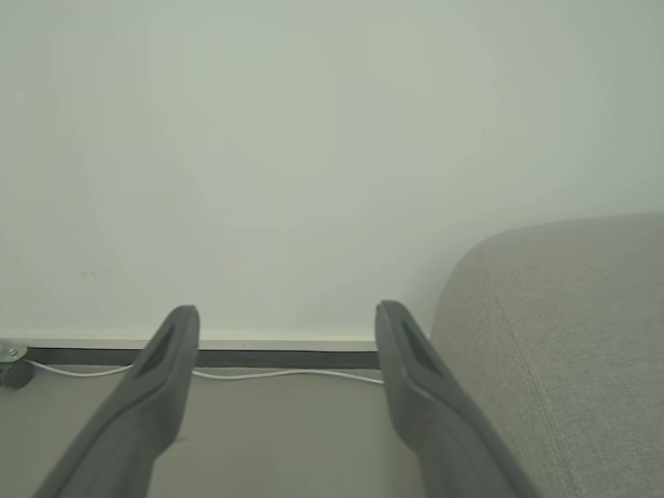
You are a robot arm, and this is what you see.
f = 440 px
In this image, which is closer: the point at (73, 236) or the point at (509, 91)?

The point at (509, 91), by the look of it.

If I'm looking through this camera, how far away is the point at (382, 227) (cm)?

65.9 cm from the camera.

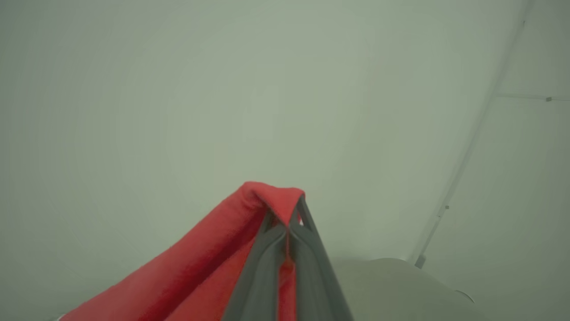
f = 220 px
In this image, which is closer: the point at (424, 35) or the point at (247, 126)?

The point at (247, 126), by the look of it.

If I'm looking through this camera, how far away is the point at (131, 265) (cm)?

47.7 cm from the camera.

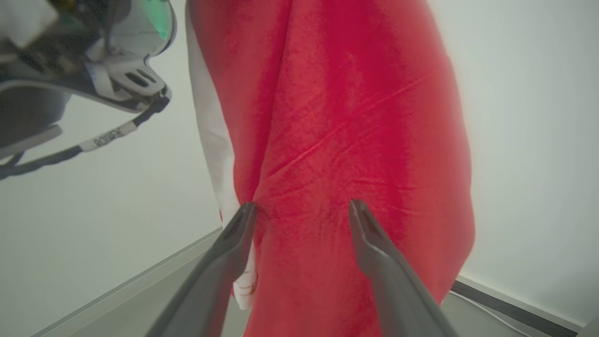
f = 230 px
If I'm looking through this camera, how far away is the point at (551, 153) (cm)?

41.0 cm from the camera.

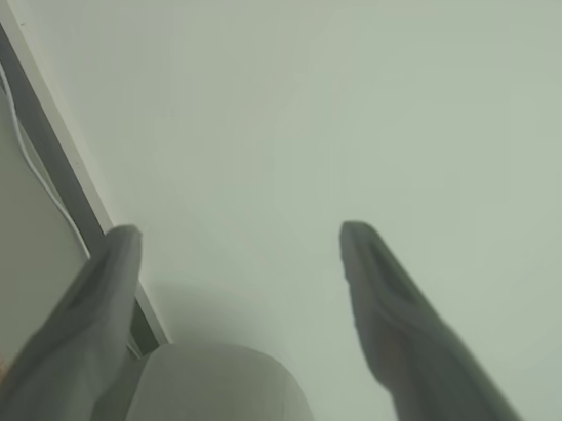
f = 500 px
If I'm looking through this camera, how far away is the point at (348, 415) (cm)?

103.6 cm from the camera.

